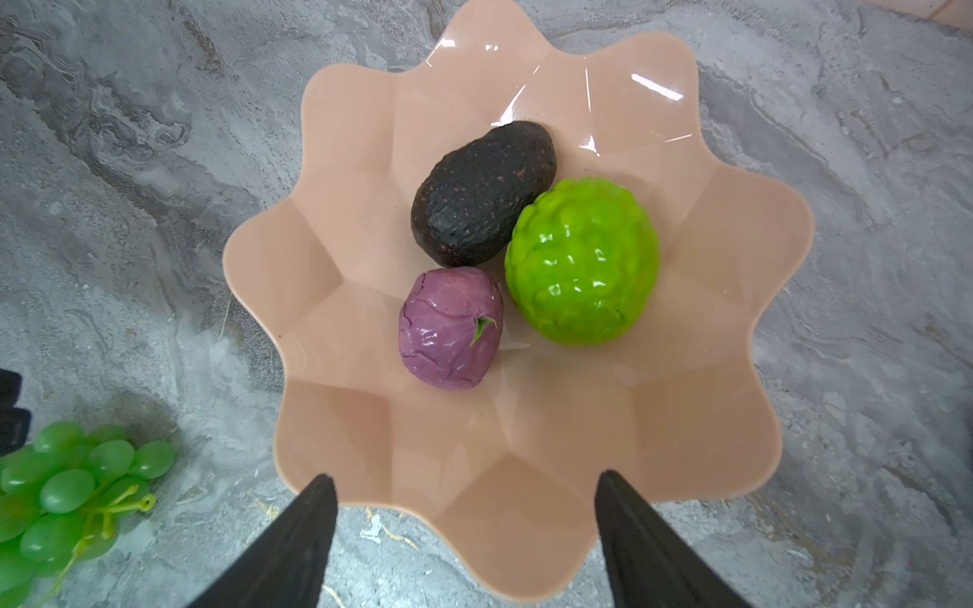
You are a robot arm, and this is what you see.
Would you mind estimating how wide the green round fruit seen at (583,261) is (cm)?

6.5 cm

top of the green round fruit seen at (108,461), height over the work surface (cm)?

3.1 cm

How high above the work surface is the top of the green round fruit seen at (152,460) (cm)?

1.7 cm

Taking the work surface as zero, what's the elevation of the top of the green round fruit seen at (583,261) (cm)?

7.9 cm

